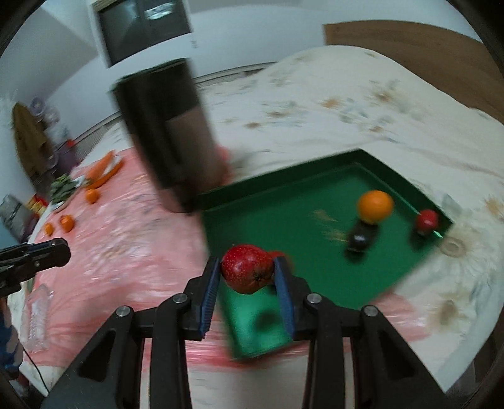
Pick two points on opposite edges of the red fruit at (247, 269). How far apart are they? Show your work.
Real size ≈ 3.2 cm
Opposite edges: (247, 244), (247, 294)
Apparent size = 294 − 244 = 50 px
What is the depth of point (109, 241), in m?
0.28
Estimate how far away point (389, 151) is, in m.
0.31
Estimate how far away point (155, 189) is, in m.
0.30
